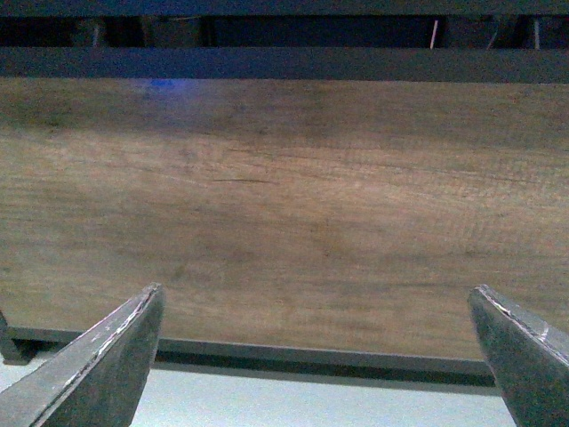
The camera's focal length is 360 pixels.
Work out how far point (206, 158) is from the camera's viewpoint. (in cm) Number only. -> 39.4
Can you see whether point (289, 200) or point (285, 103) is farther from the camera? -> point (289, 200)
Work out how far point (496, 351) is from point (289, 200). (in cm) Number only. -> 32.8
the depth at point (98, 218) (cm)? Number only. -> 44.7
Say how far point (285, 103) is from point (103, 100). (in cm) Number only. -> 19.4
Quick one: depth of point (496, 351) (cm)? Number only. -> 8.9
